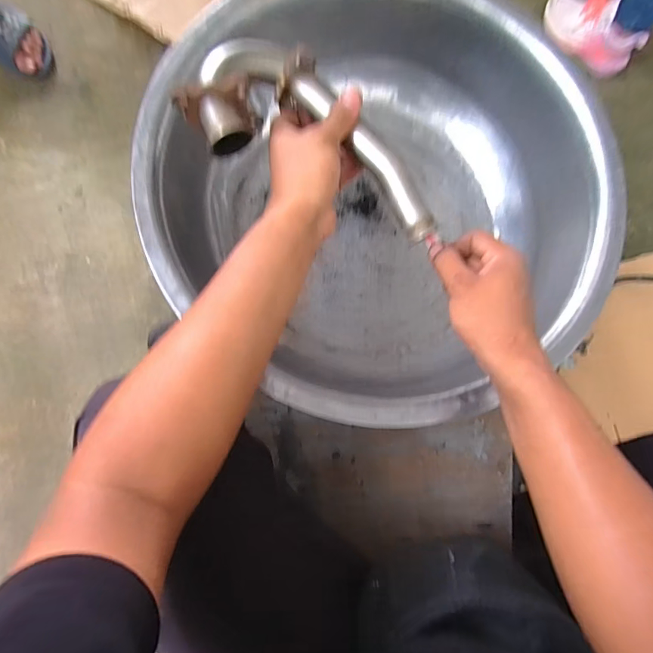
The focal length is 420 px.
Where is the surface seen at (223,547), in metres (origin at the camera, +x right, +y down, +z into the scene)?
(-0.095, 0.203, 0.390)

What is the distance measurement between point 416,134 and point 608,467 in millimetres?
487

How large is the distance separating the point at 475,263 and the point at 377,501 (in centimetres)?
32.5

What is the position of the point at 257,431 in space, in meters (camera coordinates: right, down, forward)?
(-0.086, 0.131, 0.527)

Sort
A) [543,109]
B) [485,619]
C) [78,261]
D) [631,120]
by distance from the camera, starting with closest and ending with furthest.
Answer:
[485,619] < [543,109] < [78,261] < [631,120]

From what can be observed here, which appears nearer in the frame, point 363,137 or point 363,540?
point 363,137

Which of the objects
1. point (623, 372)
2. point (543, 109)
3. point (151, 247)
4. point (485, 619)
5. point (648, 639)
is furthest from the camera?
point (623, 372)

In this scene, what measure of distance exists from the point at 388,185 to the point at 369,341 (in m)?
0.23

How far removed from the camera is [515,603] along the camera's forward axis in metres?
0.34

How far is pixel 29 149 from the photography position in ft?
2.93

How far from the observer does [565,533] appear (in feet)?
0.99

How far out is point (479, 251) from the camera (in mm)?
372

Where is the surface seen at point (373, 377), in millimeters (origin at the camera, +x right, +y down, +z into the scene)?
(60, 65, 541)

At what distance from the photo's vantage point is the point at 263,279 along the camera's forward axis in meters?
0.31

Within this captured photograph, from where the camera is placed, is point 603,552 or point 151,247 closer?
point 603,552

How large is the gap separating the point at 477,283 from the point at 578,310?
17.6 cm

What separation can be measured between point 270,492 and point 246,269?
9.78 inches

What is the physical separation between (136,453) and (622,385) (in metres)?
1.06

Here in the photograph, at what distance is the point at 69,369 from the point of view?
847 mm

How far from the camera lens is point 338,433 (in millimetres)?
542

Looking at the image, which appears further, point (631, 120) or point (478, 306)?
point (631, 120)

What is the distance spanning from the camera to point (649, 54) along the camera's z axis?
3.747 feet

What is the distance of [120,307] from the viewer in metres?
0.87
